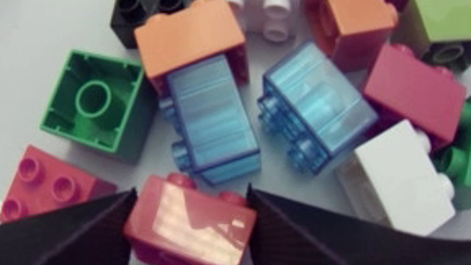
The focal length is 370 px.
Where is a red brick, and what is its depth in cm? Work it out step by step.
Pixel: (192, 229)
Endpoints: (135, 207), (244, 251)
Size in pixels = sqrt((244 - 135)^2 + (251 - 207)^2) = 118 px
Real size ≈ 3.0 cm
Distance = focal length * real size / size in pixels = 370 * 3.0 / 118 = 9.4 cm
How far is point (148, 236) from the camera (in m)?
0.09
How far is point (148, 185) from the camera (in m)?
0.10
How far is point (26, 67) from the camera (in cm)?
16.1
